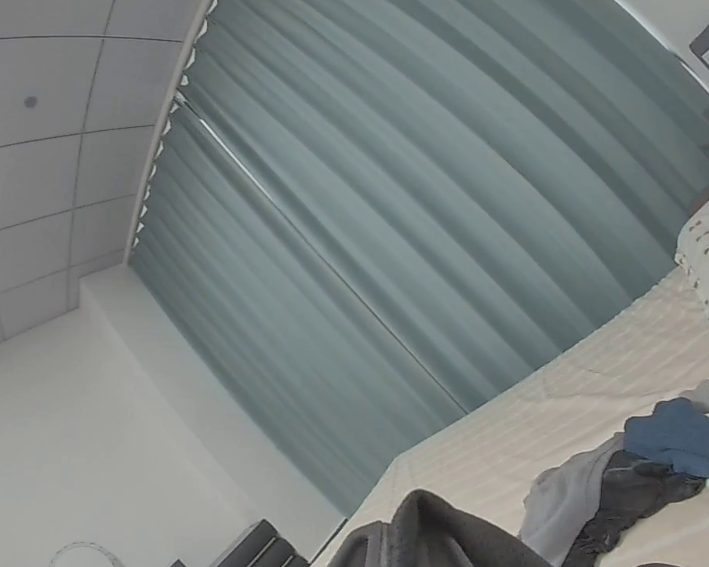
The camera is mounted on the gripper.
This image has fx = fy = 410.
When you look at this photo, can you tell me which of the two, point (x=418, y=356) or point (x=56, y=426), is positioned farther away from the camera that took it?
point (x=56, y=426)
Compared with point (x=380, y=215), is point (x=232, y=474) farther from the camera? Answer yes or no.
yes
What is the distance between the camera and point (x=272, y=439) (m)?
3.06
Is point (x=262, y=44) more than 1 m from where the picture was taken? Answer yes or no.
yes
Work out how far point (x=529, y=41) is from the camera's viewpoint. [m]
1.33
